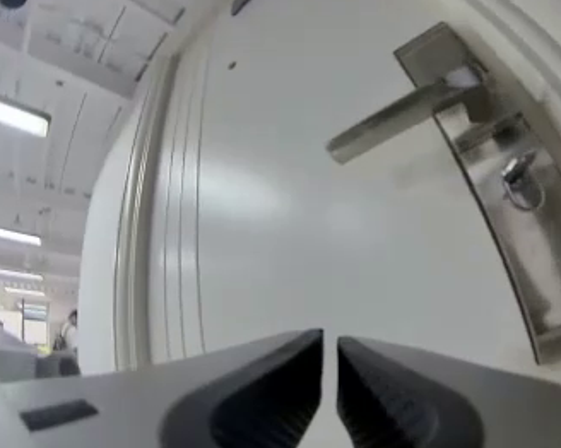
how much further is point 353,194 than point 467,327 from the cam
Measure in millimeters. 97
How much distance separates the camera from point 117,358, in millimeters? 583
Find the handle. Give the pixel, then the depth in millimeters. 409,120, 154 mm
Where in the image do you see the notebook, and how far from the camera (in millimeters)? not in frame
